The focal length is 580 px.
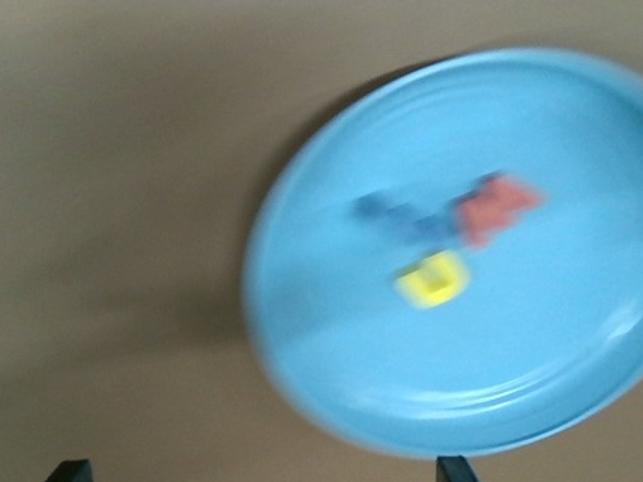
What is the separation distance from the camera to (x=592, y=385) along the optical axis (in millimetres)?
289

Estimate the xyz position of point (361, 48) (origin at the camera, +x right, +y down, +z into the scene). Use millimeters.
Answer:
(15, -75, 230)

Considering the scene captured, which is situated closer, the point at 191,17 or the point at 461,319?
the point at 191,17

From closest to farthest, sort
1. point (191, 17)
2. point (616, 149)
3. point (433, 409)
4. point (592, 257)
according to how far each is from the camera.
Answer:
point (191, 17), point (616, 149), point (592, 257), point (433, 409)

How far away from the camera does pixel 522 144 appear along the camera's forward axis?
0.808 ft

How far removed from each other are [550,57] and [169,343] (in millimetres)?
208

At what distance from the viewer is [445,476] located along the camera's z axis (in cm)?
13.8

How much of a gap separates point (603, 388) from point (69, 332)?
0.26 metres

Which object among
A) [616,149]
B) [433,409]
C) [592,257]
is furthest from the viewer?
[433,409]

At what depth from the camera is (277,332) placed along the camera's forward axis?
263mm

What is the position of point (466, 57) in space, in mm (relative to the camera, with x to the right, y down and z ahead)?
(52, -66, 213)

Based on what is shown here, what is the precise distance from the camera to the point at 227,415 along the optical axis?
305 millimetres

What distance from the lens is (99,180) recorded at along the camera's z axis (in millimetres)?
245

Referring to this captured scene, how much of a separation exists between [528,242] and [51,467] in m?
0.28

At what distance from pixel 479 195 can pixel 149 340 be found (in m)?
0.17

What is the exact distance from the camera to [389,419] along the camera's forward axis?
29.5 centimetres

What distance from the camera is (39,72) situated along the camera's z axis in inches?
8.82

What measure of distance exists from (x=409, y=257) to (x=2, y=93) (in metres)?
0.18

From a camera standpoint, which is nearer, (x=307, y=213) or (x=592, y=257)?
(x=307, y=213)

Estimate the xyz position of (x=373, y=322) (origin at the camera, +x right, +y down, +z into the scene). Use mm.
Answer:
(25, 39, 279)

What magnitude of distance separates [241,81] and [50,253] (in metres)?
0.12

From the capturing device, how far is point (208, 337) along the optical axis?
0.928 feet
